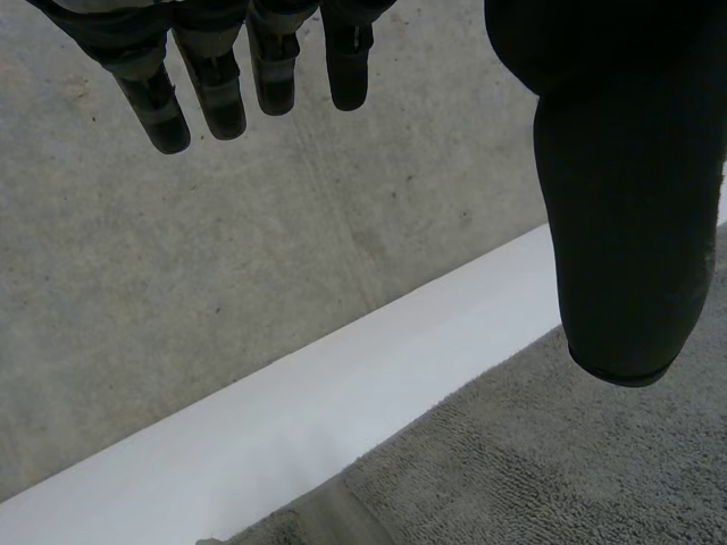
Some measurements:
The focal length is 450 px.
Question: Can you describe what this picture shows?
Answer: A black robotic hand reaches in from the top over a white strip, with a grey fuzzy cloth on one side and a plain grey concrete-like surface on the other.

Question: Say the depth of the spot at pixel (124, 338). [meters] Answer in a sentence.
Answer: The spot at pixel (124, 338) is at a depth of 0.558m.

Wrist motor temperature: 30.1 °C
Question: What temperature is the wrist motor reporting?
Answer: The wrist motor is reporting 30.1 °C.

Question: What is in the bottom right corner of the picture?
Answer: It is a grey, fuzzy-textured fabric that looks like a towel or cloth.

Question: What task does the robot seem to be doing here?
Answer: The robot seems to be reaching over a grey cloth, perhaps to handle it, though the exact task isn't clear.

